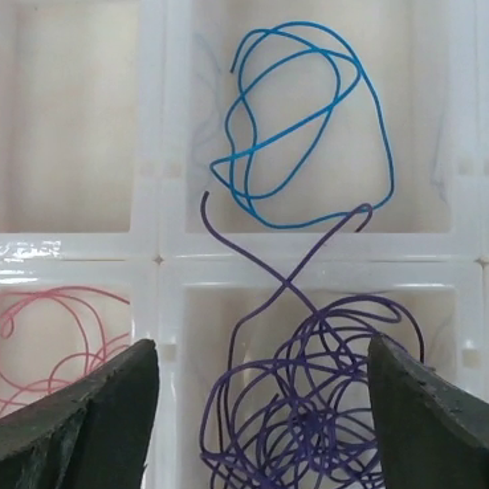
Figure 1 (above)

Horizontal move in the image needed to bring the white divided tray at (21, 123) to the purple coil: right.
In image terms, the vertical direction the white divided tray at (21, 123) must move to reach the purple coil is down.
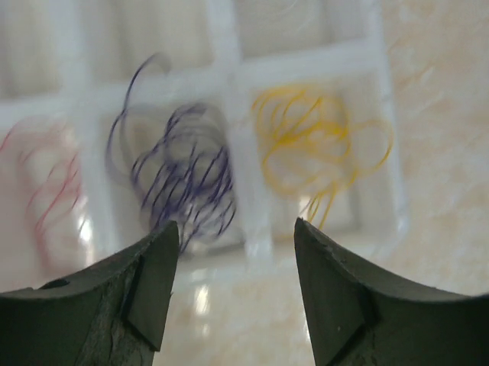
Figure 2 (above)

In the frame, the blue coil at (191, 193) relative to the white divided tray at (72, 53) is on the right.
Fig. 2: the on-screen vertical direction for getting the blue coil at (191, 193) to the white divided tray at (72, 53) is up
